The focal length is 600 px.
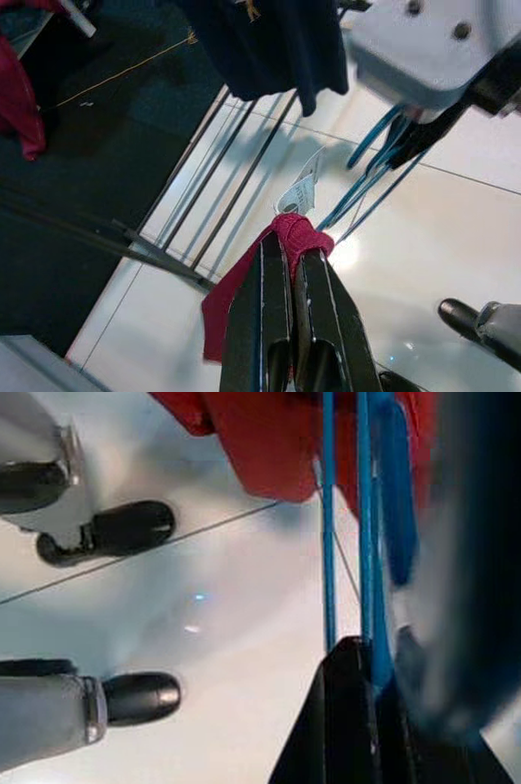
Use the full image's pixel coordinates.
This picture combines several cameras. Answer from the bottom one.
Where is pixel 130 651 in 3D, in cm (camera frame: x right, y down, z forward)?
(-16.7, 8.3, 80.4)

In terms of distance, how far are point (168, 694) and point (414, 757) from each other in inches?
29.08

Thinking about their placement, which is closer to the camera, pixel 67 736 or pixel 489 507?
pixel 489 507

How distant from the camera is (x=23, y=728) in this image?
0.430 meters

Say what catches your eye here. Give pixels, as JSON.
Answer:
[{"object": "blue wires", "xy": [365, 444]}]

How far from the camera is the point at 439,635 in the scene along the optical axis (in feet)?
0.222

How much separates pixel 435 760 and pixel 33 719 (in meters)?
0.417

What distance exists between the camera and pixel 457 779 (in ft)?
0.230

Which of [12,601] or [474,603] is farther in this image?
[12,601]

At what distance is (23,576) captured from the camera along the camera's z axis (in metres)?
0.813

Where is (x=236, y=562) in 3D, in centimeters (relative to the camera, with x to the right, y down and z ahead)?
(-3.0, -3.4, 80.2)

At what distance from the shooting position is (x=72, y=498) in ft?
1.853

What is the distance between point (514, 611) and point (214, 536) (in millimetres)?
753

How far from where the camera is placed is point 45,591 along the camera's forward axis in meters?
0.809

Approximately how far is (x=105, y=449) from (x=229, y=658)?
320mm

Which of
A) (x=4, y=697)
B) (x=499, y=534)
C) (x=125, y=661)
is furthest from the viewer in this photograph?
(x=125, y=661)

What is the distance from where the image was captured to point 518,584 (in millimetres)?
58

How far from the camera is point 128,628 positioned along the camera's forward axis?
2.641 feet
